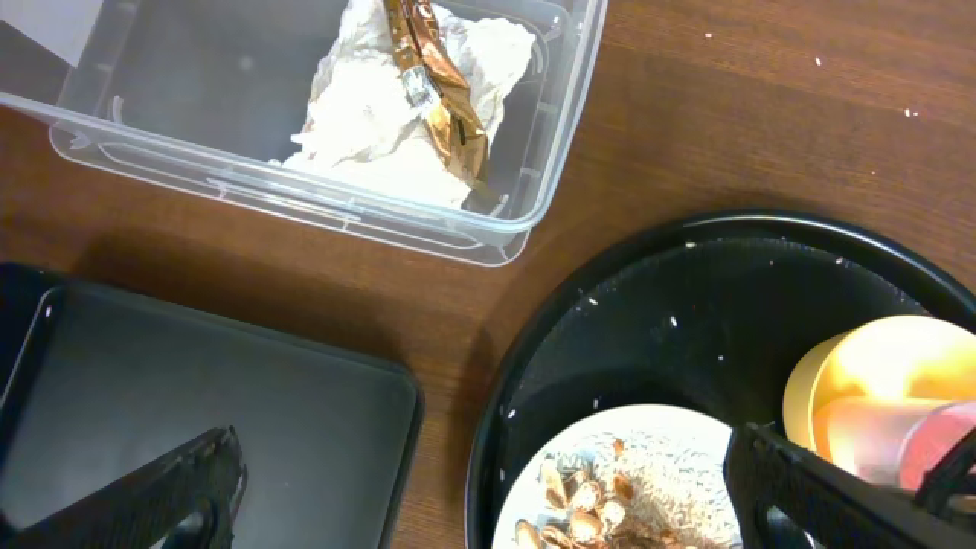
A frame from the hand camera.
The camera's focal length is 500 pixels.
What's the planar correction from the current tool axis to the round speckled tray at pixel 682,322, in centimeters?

Right by 12.5 centimeters and down by 9.5 centimeters.

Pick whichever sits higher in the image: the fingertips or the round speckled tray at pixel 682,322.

The round speckled tray at pixel 682,322.

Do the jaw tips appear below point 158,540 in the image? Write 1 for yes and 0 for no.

0.

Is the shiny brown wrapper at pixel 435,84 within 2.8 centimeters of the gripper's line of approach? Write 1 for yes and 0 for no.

0

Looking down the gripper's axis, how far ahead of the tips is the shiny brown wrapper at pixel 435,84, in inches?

9.7 inches.

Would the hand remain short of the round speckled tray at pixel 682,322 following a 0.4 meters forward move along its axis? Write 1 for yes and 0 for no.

0

